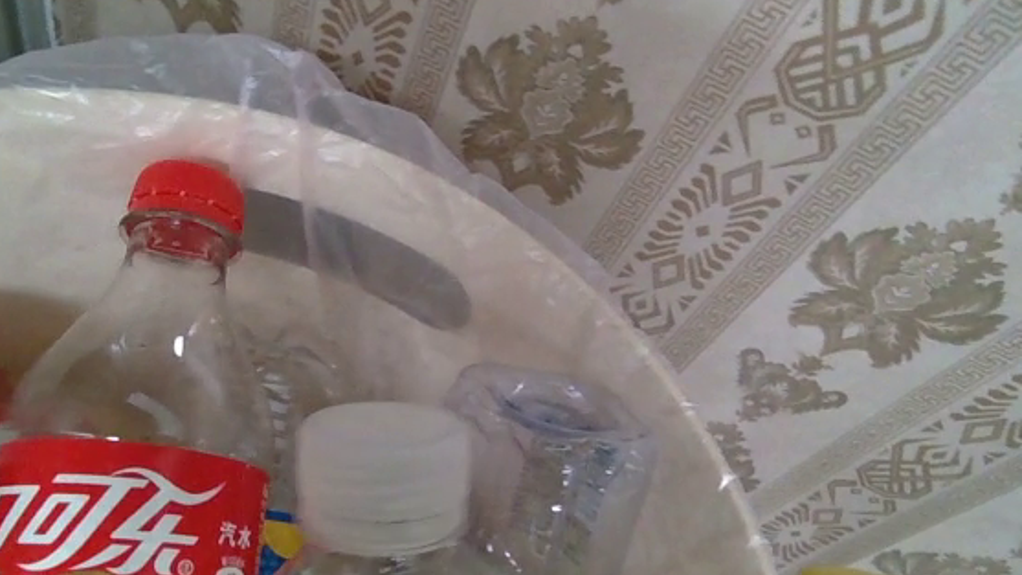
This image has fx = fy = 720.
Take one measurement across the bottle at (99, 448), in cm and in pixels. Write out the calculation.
Physical size ≈ 6.0 cm
Edges: (9, 423), (264, 496)
Size in pixels = √((264 − 9)² + (496 − 423)²) = 265 px
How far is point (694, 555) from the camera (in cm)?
17.9
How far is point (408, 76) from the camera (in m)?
0.258
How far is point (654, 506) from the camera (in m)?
0.192
